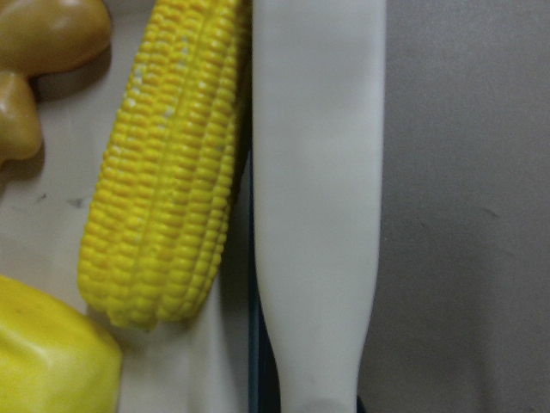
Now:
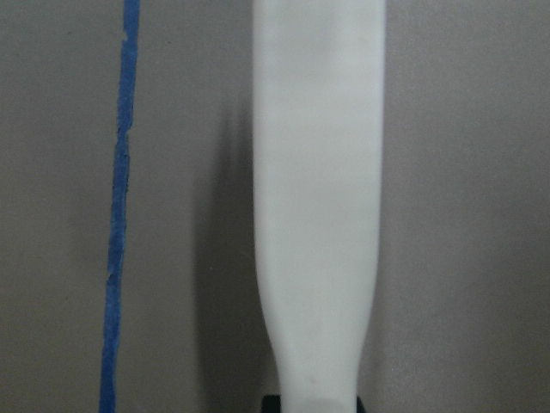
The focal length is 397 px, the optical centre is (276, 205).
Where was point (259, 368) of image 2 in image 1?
[450, 372]
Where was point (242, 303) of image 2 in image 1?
[431, 289]
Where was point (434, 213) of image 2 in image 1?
out of view
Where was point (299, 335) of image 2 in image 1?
moved
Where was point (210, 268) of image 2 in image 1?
[393, 245]
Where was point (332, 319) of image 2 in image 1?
moved
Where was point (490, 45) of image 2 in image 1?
out of view
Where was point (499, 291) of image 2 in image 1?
out of view
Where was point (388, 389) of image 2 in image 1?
out of view
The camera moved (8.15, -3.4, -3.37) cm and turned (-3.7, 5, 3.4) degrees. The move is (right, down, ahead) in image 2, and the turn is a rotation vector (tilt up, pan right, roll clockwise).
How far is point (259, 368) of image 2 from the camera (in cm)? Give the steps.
Match in image 1: (450, 372)
Lens distortion: small
Without the rotation = (450, 372) rotated by (3.7, -5, -3.4) degrees = (415, 329)
Shift in x = 415 - 259 = 156 px
Pixels from centre = 415 - 276 = 139 px
Depth = (focal length * move right - pixels from centre * move ahead) / shift = (397 * 8.15 - 139 * (-3.37)) / 156 = (3235.55 - (-468.43)) / 156 = 3703.98 / 156 = 23.7 cm
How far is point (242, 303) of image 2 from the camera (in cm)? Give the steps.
Match in image 1: (431, 289)
Lens distortion: small
Without the rotation = (431, 289) rotated by (3.7, -5, -3.4) degrees = (395, 253)
Shift in x = 395 - 242 = 153 px
Pixels from centre = 395 - 276 = 119 px
Depth = (focal length * move right - pixels from centre * move ahead) / shift = (397 * 8.15 - 119 * (-3.37)) / 153 = (3235.55 - (-401.03)) / 153 = 3636.58 / 153 = 23.8 cm
